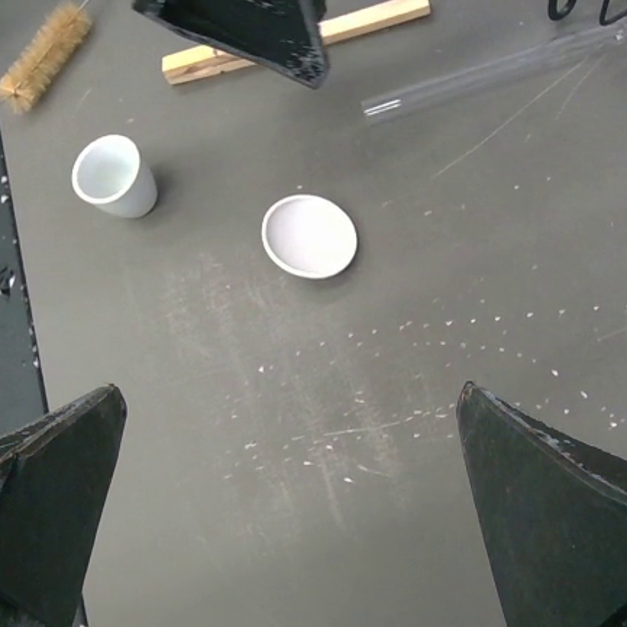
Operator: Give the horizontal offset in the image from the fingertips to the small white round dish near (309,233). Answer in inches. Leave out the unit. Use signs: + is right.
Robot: +0.3
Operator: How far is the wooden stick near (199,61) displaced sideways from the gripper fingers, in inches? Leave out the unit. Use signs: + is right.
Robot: -2.5
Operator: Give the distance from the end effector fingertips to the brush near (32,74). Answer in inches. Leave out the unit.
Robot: 15.1
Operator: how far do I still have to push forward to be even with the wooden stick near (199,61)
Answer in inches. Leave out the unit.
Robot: 11.4
